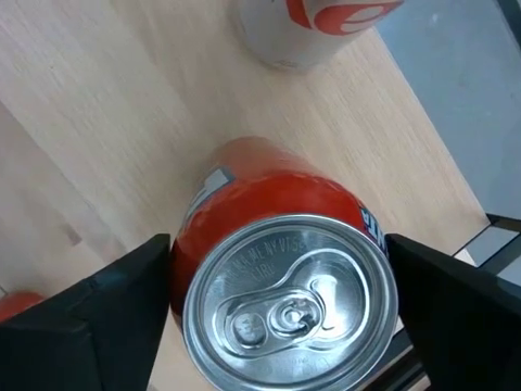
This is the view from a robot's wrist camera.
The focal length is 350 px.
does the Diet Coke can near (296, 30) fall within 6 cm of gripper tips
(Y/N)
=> N.
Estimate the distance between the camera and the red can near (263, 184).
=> About 9.3 cm.
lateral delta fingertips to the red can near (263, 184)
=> 0.9 cm left.
